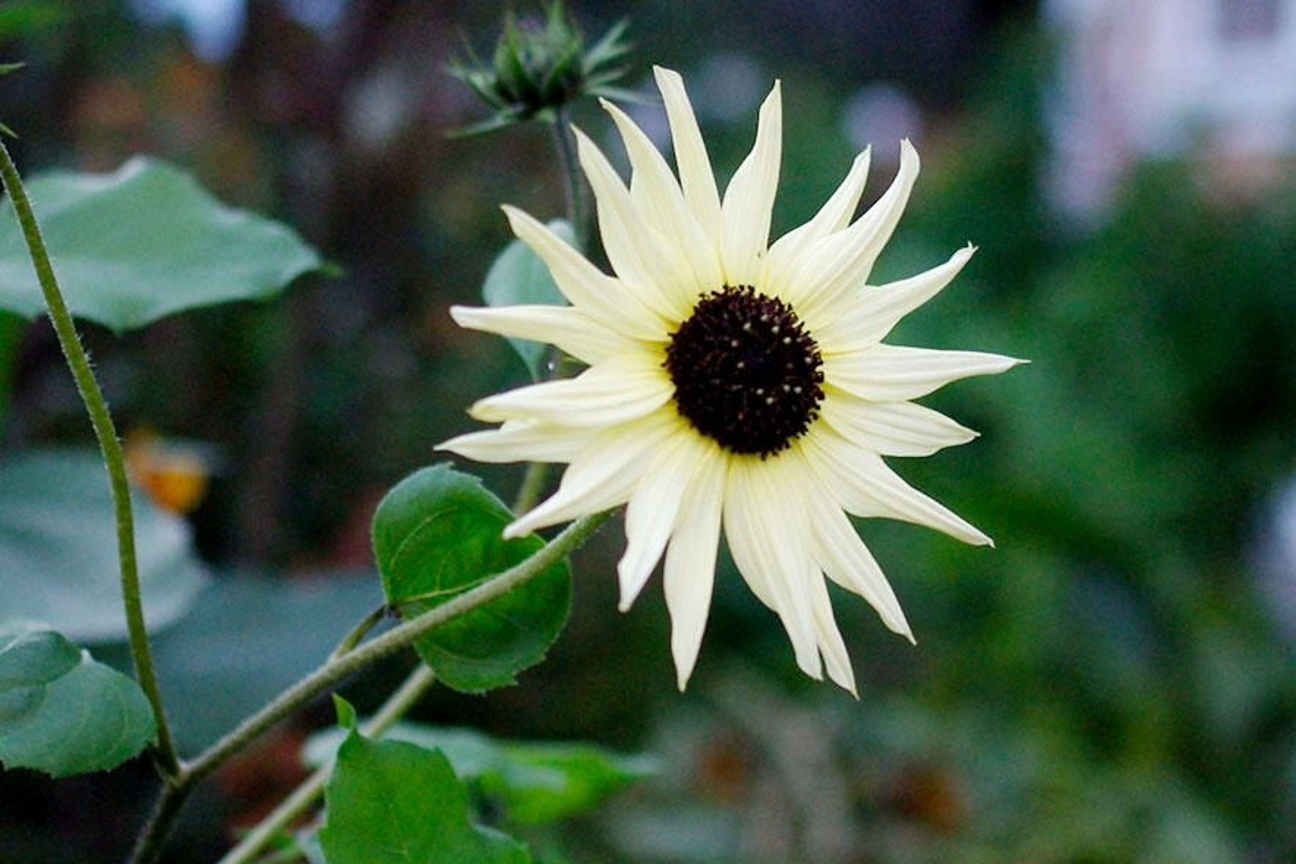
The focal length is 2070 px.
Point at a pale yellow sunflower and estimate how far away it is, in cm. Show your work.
Pixel: (731, 382)
Edges: (609, 104), (848, 689)
Apparent span = √((848 − 609)² + (689 − 104)²) = 632 px
Actual span ≈ 10.0 cm
Distance from the camera = focal length × actual span / apparent span = 2070 × 10.0 / 632 = 32.8 cm
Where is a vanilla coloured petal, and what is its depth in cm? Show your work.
Pixel: (694, 563)
Edges: (680, 689), (709, 451)
Apparent span = √((709 − 680)² + (689 − 451)²) = 240 px
Actual span ≈ 3.6 cm
Distance from the camera = focal length × actual span / apparent span = 2070 × 3.6 / 240 = 31.1 cm
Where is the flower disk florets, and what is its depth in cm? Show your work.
Pixel: (746, 372)
Edges: (706, 296), (785, 448)
Apparent span = √((785 − 706)² + (448 − 296)²) = 171 px
Actual span ≈ 2.7 cm
Distance from the camera = focal length × actual span / apparent span = 2070 × 2.7 / 171 = 32.7 cm
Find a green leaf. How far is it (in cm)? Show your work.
Pixel: (517, 768)
Edges: (308, 741), (656, 771)
Apparent span = √((656 − 308)² + (771 − 741)²) = 349 px
Actual span ≈ 6.7 cm
Distance from the camera = focal length × actual span / apparent span = 2070 × 6.7 / 349 = 39.7 cm
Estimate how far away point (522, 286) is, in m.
0.347
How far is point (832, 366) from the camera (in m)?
0.335
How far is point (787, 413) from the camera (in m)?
0.335
